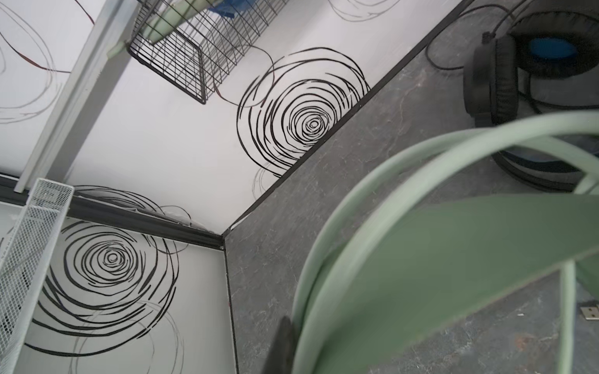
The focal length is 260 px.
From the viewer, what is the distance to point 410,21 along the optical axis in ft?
1.639

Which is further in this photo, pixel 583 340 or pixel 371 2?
pixel 371 2

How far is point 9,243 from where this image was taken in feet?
1.393

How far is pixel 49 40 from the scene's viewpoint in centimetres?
37.5

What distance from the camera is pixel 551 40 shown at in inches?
11.69

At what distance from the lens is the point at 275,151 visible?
0.639 m

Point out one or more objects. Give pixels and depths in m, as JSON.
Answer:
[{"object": "black headphones", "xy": [560, 36], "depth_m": 0.278}]

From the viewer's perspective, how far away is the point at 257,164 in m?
0.655

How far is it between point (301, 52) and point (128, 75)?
306mm

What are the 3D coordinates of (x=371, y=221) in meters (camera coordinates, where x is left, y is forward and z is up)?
(-0.019, 0.068, -0.008)

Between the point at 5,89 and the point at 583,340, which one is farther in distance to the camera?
the point at 5,89

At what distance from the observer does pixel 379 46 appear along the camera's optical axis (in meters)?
0.522

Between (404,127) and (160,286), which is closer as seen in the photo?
(404,127)

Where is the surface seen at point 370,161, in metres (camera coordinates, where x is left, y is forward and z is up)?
(-0.135, 0.492, 0.045)

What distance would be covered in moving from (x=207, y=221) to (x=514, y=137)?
765 mm

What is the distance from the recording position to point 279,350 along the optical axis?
0.256 feet

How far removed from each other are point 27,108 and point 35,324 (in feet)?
1.085

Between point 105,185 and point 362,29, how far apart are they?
62.9 cm
